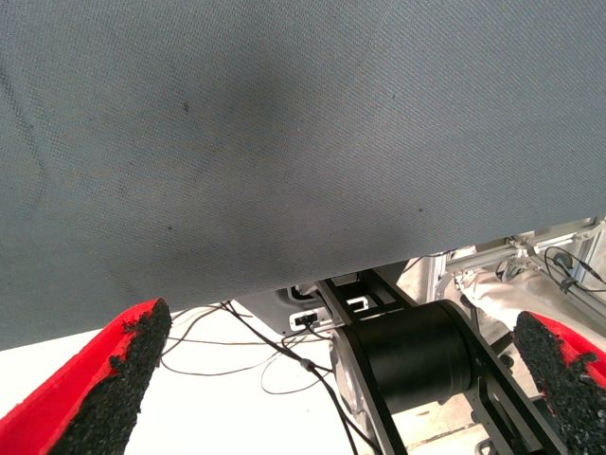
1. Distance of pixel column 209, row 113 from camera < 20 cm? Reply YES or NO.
YES
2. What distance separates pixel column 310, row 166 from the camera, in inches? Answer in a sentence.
From the viewpoint of this photo, pixel column 310, row 166 is 5.6 in away.
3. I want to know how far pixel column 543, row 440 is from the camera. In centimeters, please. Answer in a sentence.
Pixel column 543, row 440 has a depth from the camera of 34.8 cm.
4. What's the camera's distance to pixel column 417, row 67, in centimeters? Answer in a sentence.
The range from the camera to pixel column 417, row 67 is 13.3 cm.
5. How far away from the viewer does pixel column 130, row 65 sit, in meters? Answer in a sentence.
In this image, the depth of pixel column 130, row 65 is roughly 0.110 m.
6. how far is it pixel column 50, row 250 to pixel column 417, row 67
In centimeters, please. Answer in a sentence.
Measured in 3D, the distance from pixel column 50, row 250 to pixel column 417, row 67 is 14.9 cm.
